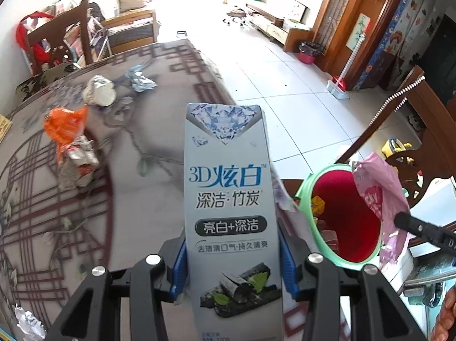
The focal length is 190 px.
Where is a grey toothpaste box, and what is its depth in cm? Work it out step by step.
Position in the image: (230, 220)
Edges: (185, 228), (276, 222)
Size in the image = √((276 − 185)² + (228 − 222)²) = 91 px
Real size ≈ 4.7 cm
Depth = focal length × real size ÷ size in the image = 190 × 4.7 ÷ 91 = 9.8 cm
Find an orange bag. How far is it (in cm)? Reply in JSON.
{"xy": [72, 129], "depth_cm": 25.1}
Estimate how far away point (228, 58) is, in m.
1.82
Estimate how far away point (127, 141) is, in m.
0.28
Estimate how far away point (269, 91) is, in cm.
159.6
